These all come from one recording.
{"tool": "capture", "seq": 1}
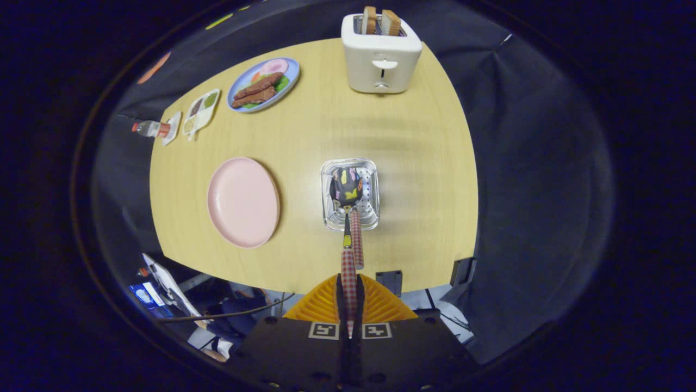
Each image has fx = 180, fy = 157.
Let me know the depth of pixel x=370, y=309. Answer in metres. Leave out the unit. 0.085
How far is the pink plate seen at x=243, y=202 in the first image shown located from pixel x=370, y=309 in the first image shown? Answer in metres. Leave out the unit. 0.359
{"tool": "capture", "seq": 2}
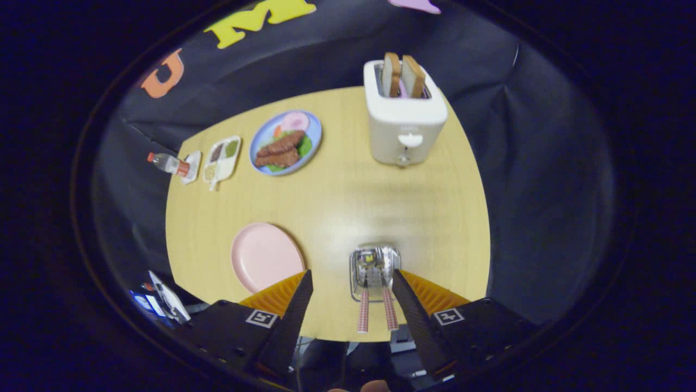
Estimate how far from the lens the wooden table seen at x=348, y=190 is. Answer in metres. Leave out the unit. 0.359
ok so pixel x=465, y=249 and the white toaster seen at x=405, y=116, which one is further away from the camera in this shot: pixel x=465, y=249
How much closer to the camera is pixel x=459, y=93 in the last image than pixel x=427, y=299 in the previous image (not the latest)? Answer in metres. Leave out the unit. 0.383
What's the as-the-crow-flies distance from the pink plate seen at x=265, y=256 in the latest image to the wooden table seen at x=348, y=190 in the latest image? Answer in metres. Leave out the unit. 0.253
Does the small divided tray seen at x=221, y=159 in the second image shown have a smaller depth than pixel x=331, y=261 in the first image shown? Nope
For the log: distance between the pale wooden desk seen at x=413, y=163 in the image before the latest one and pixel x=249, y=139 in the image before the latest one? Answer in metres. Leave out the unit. 0.356
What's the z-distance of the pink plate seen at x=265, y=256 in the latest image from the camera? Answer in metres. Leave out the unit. 0.342
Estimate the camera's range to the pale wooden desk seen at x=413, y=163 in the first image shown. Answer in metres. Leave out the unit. 0.316
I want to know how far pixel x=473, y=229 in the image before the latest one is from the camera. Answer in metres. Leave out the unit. 0.319
